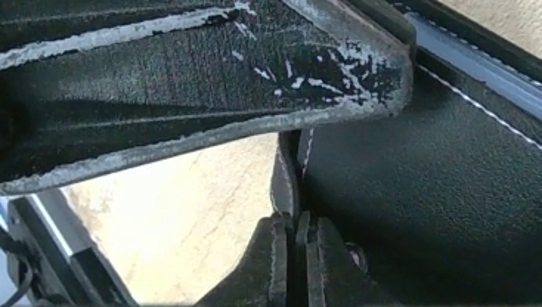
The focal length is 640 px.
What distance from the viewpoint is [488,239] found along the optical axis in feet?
0.392

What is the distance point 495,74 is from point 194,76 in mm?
59

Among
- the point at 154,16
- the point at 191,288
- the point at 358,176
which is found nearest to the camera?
the point at 154,16

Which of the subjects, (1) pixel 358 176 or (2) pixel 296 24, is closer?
(2) pixel 296 24

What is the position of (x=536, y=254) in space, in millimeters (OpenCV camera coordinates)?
(47, 18, 113)

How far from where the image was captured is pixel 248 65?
0.110 metres

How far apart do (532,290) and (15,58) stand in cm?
9.7

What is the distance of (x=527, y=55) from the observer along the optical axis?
0.124 meters

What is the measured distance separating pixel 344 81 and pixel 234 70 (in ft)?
0.063

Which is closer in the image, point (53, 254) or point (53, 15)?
point (53, 15)

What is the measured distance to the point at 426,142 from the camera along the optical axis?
4.88 inches

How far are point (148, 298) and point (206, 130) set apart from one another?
227 millimetres

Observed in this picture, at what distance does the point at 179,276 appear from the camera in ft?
0.941

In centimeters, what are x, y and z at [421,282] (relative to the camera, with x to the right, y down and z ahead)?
(3.2, 2.7, 13.5)

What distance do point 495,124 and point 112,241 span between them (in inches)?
10.16

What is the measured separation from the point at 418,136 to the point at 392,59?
0.023 meters

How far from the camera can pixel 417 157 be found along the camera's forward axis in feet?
0.415

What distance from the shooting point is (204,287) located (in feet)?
0.888

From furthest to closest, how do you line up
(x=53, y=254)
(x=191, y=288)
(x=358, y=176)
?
(x=53, y=254) → (x=191, y=288) → (x=358, y=176)

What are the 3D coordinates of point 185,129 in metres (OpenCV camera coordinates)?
(-0.015, -0.004, 0.113)

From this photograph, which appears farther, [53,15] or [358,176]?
[358,176]

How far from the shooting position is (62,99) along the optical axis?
11.7 cm

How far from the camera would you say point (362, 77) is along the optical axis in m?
0.110
